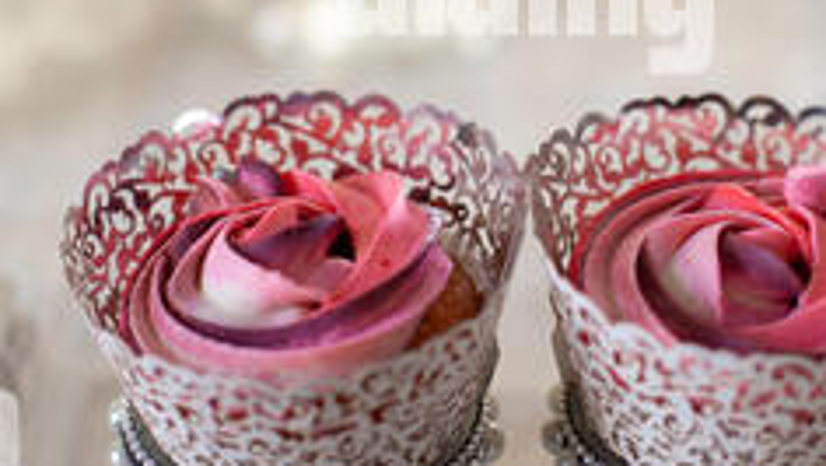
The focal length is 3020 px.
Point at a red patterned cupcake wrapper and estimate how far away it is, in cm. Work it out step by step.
Location: (306, 411)
Endpoints: (106, 355), (519, 233)
Size in pixels = sqrt((519 - 106)**2 + (355 - 233)**2) = 431 px
Physical size ~ 7.7 cm
Depth = focal length * physical size / size in pixels = 3020 * 7.7 / 431 = 54.0 cm
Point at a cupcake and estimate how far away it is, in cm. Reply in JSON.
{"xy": [747, 383], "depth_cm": 51.3}
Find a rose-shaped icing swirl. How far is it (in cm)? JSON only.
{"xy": [750, 261], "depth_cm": 53.1}
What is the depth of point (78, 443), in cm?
62.7
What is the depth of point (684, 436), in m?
0.525
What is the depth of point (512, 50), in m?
0.801
